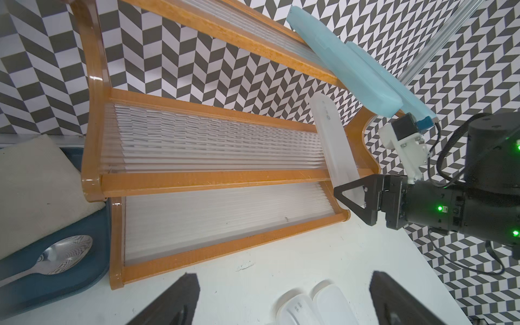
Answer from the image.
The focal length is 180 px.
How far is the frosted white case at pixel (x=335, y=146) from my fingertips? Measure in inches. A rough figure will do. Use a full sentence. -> The separation between the fingertips and the frosted white case at pixel (x=335, y=146) measures 11in.
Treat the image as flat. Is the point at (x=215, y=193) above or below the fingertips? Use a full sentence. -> In the image, the point at (x=215, y=193) is above the fingertips.
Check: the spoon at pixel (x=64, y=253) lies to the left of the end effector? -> yes
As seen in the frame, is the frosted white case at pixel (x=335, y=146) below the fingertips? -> No.
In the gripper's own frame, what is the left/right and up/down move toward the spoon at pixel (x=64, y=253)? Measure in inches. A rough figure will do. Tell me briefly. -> You'd move 10in to the left and 4in down.
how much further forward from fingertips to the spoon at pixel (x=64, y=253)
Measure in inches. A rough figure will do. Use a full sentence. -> Moving straight along its axis, the tool tip reaches the level of the spoon at pixel (x=64, y=253) after 4in.
